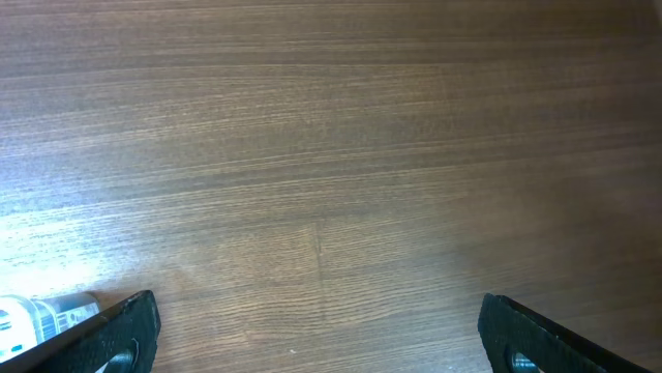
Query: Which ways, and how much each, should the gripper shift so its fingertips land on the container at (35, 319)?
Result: 202 mm to the left, 108 mm down, 96 mm forward
